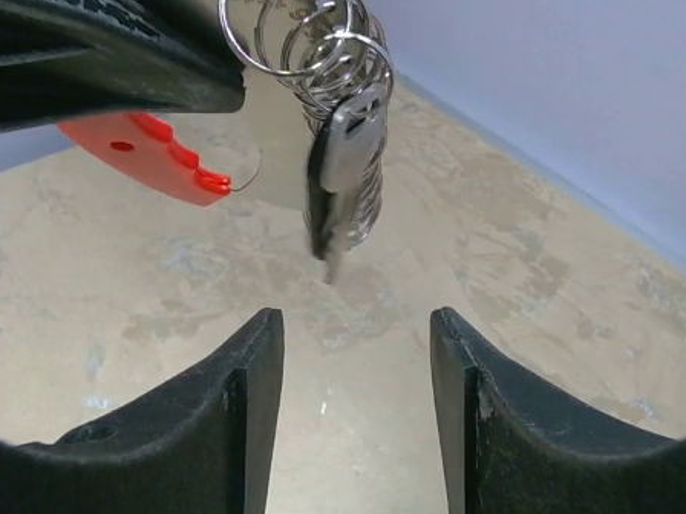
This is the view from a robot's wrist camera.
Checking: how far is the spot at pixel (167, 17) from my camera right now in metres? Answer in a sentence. The camera sees the spot at pixel (167, 17) at a depth of 0.120 m.
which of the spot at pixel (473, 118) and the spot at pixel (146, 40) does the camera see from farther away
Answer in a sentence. Measured from the camera, the farther of the spot at pixel (473, 118) and the spot at pixel (146, 40) is the spot at pixel (473, 118).
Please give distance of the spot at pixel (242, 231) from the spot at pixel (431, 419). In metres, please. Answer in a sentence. As the crow flies, the spot at pixel (242, 231) to the spot at pixel (431, 419) is 0.247 m.
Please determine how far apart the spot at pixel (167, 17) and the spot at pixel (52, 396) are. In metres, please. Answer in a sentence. Taking depth into account, the spot at pixel (167, 17) and the spot at pixel (52, 396) are 0.390 m apart.
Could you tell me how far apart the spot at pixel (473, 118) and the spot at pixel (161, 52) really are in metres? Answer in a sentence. The straight-line distance between the spot at pixel (473, 118) and the spot at pixel (161, 52) is 0.605 m.
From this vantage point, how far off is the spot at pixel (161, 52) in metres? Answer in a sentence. The z-distance from the camera to the spot at pixel (161, 52) is 0.118 m.
